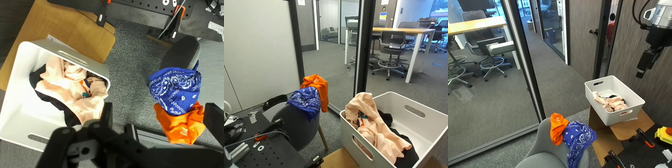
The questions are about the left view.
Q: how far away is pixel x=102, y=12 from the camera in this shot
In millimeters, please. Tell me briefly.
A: From the viewpoint of this photo, pixel x=102, y=12 is 512 millimeters away.
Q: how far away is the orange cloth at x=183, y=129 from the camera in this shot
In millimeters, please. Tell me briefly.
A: From the viewpoint of this photo, the orange cloth at x=183, y=129 is 611 millimeters away.
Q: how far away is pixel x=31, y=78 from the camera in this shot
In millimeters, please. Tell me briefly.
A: From the viewpoint of this photo, pixel x=31, y=78 is 685 millimeters away.
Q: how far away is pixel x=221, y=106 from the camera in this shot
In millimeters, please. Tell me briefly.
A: From the viewpoint of this photo, pixel x=221, y=106 is 965 millimeters away.
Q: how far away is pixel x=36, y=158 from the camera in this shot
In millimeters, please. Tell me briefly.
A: From the viewpoint of this photo, pixel x=36, y=158 is 1747 millimeters away.
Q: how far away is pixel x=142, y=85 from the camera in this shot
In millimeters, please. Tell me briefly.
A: From the viewpoint of this photo, pixel x=142, y=85 is 1458 millimeters away.
